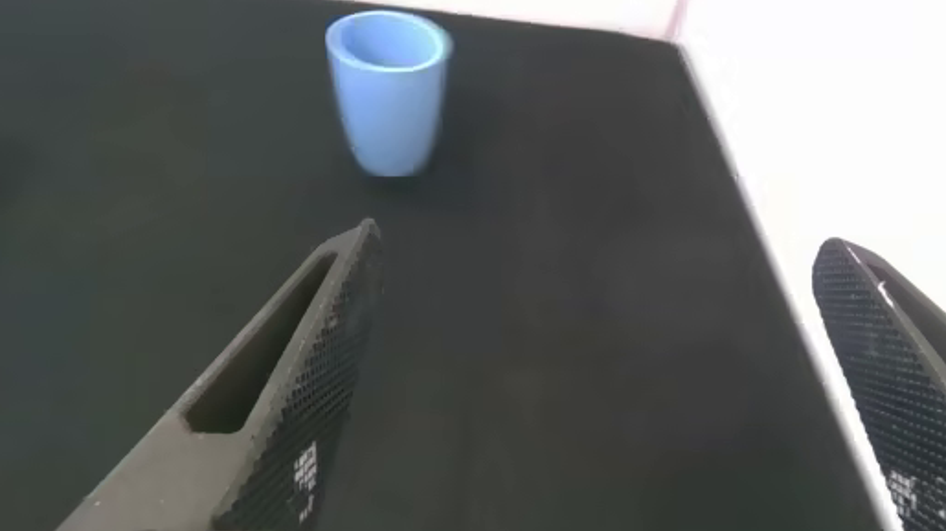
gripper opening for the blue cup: 7.5 cm
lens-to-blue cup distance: 44.5 cm
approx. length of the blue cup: 11.8 cm
